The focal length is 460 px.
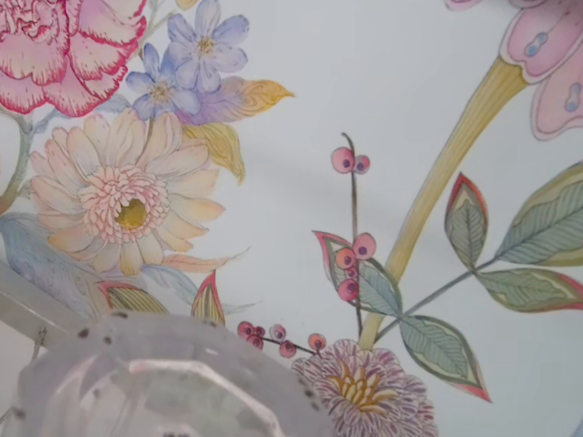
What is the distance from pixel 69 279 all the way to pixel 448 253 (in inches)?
9.57

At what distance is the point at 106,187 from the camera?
290 mm

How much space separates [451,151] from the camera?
261mm

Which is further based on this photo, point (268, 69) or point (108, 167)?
point (108, 167)

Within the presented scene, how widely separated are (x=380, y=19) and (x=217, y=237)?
0.462ft

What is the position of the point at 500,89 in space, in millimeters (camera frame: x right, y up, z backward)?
(92, 56, -250)

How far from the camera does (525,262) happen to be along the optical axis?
27.0cm

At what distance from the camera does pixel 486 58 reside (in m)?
0.246

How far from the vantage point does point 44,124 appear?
28.5cm

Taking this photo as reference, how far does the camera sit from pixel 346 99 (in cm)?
26.0

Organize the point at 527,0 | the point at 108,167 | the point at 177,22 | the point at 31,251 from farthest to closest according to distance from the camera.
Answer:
1. the point at 31,251
2. the point at 108,167
3. the point at 177,22
4. the point at 527,0

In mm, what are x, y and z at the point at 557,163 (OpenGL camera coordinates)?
(117, 24, -256)

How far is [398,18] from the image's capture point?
0.246 m

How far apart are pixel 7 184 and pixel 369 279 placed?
0.254 m

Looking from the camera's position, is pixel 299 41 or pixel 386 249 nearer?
pixel 299 41

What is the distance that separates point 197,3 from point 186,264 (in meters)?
0.148

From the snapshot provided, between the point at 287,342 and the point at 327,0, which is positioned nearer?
the point at 327,0

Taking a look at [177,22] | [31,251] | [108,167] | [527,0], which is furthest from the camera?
[31,251]

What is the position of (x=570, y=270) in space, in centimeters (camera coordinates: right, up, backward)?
(12.9, -2.4, -26.8)

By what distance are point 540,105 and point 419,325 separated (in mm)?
118

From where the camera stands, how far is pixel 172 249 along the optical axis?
0.293m

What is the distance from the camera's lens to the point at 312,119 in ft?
0.868

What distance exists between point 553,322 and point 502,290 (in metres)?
0.026
